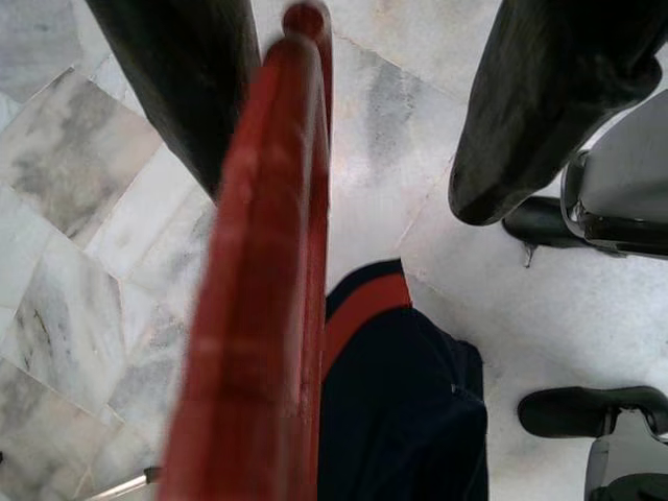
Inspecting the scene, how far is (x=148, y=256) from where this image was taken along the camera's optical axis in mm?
792

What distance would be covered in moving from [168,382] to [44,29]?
2.500 ft

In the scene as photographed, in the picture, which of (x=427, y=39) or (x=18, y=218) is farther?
(x=18, y=218)

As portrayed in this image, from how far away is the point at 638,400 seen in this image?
529mm

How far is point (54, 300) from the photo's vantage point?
0.869 meters

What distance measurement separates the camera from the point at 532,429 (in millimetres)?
583

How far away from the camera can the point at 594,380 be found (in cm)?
56.8

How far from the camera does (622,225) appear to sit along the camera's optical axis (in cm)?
26.2

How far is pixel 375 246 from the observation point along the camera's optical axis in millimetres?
659

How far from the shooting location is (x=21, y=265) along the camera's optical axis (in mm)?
892

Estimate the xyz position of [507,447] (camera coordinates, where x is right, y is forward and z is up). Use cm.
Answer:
(25.5, 60.8, -28.2)

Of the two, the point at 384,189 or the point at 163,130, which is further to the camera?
the point at 384,189

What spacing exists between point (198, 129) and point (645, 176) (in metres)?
0.229

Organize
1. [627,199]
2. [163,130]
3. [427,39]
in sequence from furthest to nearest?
[427,39], [627,199], [163,130]

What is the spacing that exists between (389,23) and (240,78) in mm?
683

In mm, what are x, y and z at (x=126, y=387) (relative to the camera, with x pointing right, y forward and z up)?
(-413, 823, -263)

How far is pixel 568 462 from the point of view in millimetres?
583

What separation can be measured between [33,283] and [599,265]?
1.054 m

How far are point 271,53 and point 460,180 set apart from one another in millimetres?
51

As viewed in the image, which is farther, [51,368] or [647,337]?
[51,368]

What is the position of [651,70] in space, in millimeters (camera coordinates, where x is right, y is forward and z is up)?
(50, 65, 29)

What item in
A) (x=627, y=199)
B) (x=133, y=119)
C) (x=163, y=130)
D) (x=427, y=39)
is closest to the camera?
(x=163, y=130)

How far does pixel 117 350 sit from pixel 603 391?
2.752 ft
